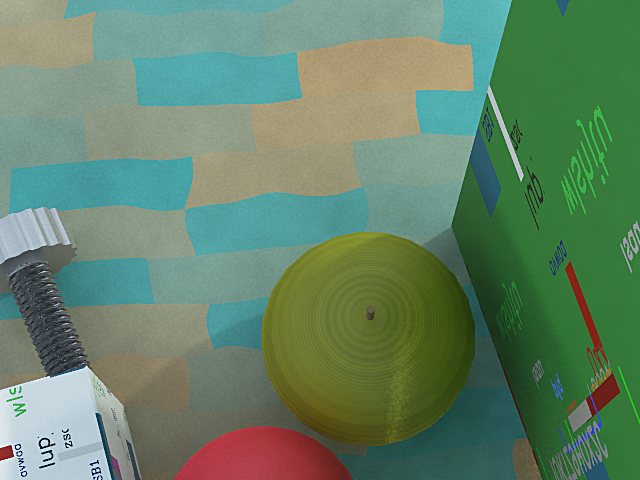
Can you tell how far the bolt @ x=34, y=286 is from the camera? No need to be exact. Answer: About 492 millimetres.
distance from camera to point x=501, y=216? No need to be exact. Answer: About 426 millimetres.
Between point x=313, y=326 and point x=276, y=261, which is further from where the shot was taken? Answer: Point x=276, y=261.
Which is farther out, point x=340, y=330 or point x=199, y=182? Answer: Point x=199, y=182.
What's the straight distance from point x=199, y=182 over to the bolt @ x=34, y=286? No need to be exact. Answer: About 75 millimetres.
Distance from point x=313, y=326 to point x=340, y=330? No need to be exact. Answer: About 9 millimetres.
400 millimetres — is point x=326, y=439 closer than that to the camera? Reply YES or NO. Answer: NO.
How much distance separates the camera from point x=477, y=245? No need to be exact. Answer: About 480 millimetres.
